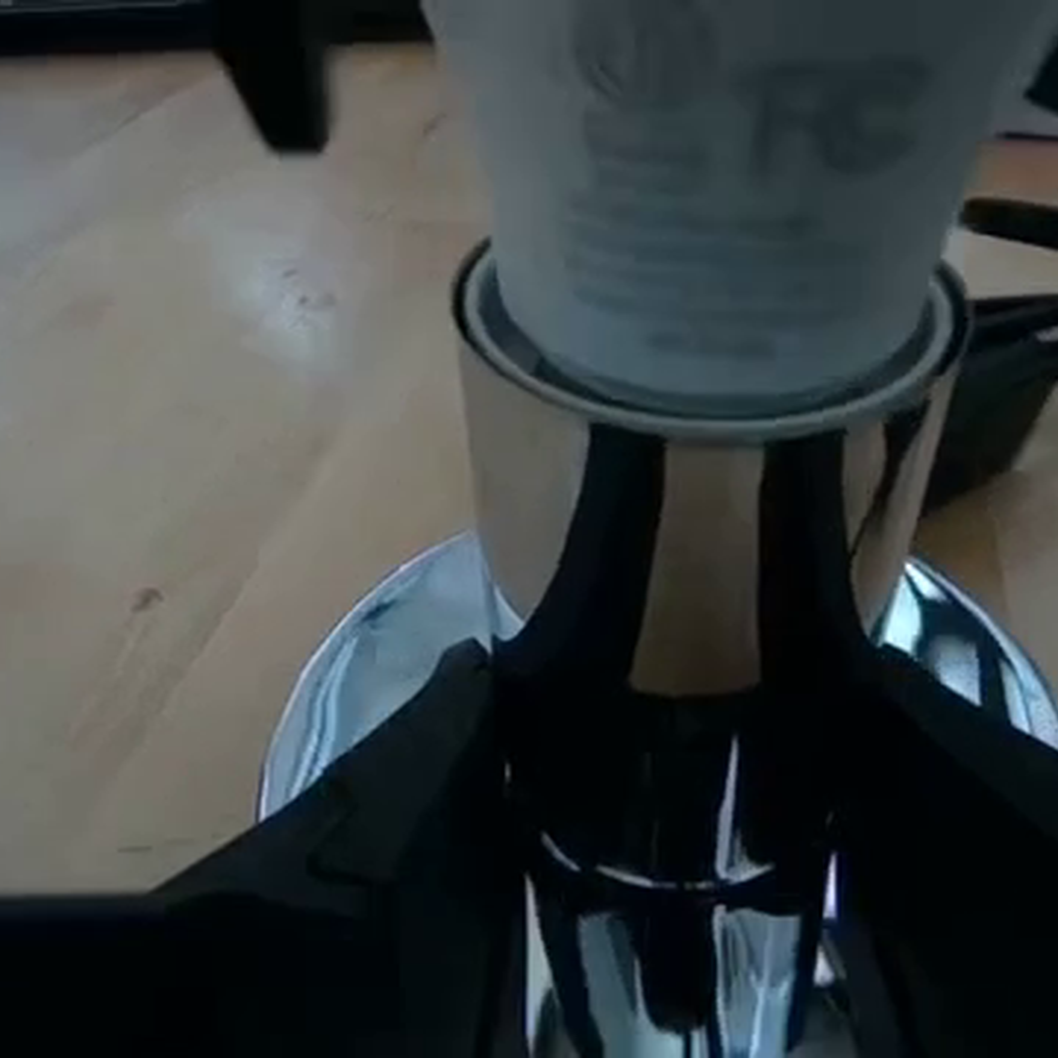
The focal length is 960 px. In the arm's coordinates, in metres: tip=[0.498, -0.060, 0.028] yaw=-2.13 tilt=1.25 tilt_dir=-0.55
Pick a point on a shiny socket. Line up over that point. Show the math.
Shiny socket: pixel (674, 559)
Going straight down, the gripper lands at: (678, 848)
Error right in the image ~ -0.002 m
Error up in the image ~ -0.018 m (measured parallel to the ground, though from here the point appears above the landing spot)
Image right, in the arm's axes = (cos(yaw), sin(yaw)) = (cos(-2.13), sin(-2.13)) = (-0.531, -0.848)
Image up, in the arm's axes = (-sin(yaw), cos(yaw)) = (0.848, -0.531)
Move = error right * image right + error up * image up = -0.002 * (-0.531, -0.848) + (-0.018) * (0.848, -0.531) = (-0.014, 0.011) m
New position = tip + move = (0.498, -0.060) + (-0.014, 0.011) = (0.484, -0.049) m
Distance to move = sqrt((-0.014)**2 + 0.011**2) = 0.018 m
Lined up to begin with (within 0.02 m)? 0.018 < 0.02, so yes
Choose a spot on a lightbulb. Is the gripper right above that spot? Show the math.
Lightbulb: pixel (721, 177)
Going straight down, the gripper lands at: (678, 848)
Error right in the image ~ 0.000 m
Error up in the image ~ -0.017 m (measured parallel to the ground, though from here the point appears above the landing spot)
Image right, in the arm's axes = (cos(yaw), sin(yaw)) = (cos(-2.13), sin(-2.13)) = (-0.531, -0.848)
Image up, in the arm's axes = (-sin(yaw), cos(yaw)) = (0.848, -0.531)
Move = error right * image right + error up * image up = 0.000 * (-0.531, -0.848) + (-0.017) * (0.848, -0.531) = (-0.014, 0.009) m
New position = tip + move = (0.498, -0.060) + (-0.014, 0.009) = (0.484, -0.051) m
Distance to move = sqrt((-0.014)**2 + 0.009**2) = 0.017 m
Lined up (within 0.02 m)? 0.017 < 0.02, so yes
